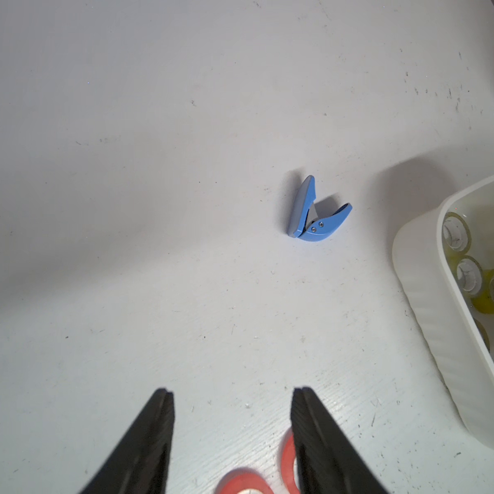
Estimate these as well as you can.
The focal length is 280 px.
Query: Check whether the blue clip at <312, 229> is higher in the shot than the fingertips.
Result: Yes.
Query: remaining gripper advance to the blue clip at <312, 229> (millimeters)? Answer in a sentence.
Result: Looking down the gripper's axis, the fingertips are behind the blue clip at <312, 229> by 170 mm.
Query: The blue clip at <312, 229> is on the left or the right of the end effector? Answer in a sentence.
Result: The side of the gripper that the blue clip at <312, 229> is on is the right.
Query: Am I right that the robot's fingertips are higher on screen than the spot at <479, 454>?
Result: Yes.
